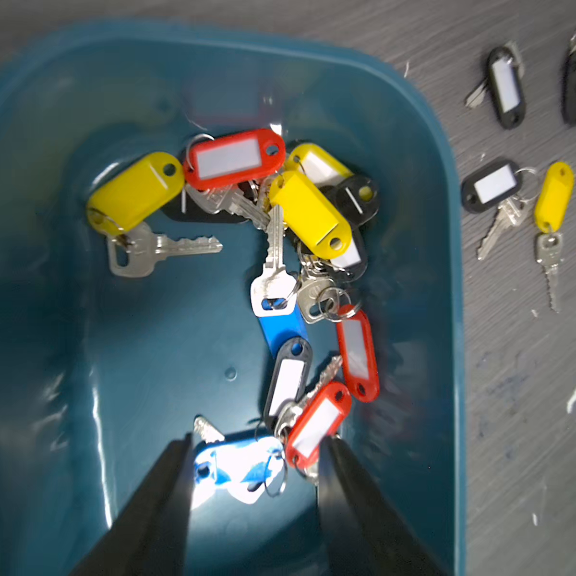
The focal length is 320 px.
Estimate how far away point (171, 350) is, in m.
0.158
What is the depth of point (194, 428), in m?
0.161
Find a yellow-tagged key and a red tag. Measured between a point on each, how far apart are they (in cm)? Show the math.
Yellow-tagged key: pixel (317, 222), depth ≈ 15.8 cm
Red tag: pixel (228, 161), depth ≈ 14.7 cm
Offset in the image plane ≈ 5.0 cm
Depth offset = 15.8 - 14.7 = 1.1 cm
Straight-line distance = sqrt(offset in the image plane^2 + depth offset^2) = sqrt(5.0^2 + 1.1^2) = 5.1 cm
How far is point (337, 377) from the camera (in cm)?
18.1
